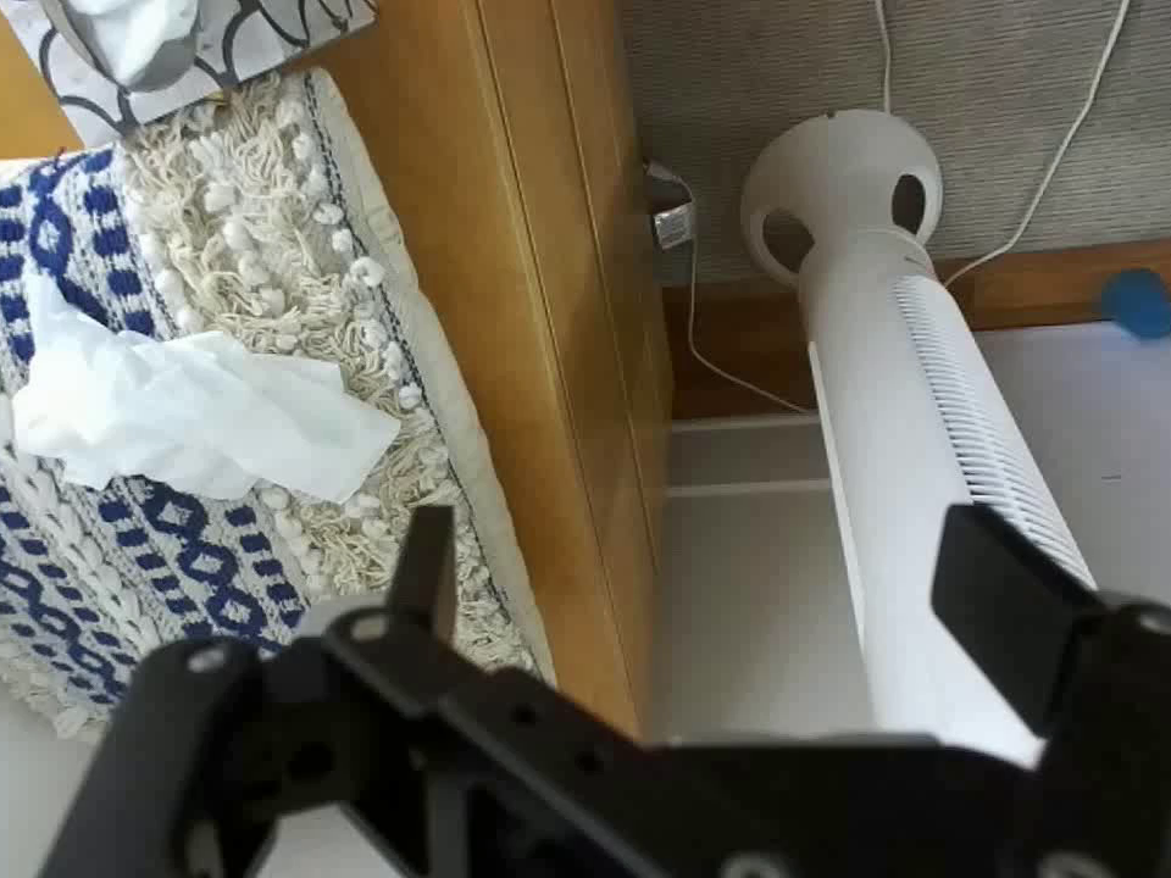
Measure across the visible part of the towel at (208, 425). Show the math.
Actual size ≈ 18.2 cm
Edge pixels: (30, 370), (370, 475)
Apparent size = √((370 - 30)² + (475 - 370)²) = 356 px
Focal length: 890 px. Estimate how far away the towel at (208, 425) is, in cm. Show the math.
Distance = focal length · actual size / apparent size = 890 · 18.2 / 356 = 45.5 cm
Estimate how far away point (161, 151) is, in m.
0.420
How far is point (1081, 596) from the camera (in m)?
0.126
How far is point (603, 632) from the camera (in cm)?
70.5
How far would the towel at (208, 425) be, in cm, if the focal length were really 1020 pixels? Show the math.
Distance = focal length · actual size / apparent size = 1020 · 18.2 / 356 = 52.1 cm
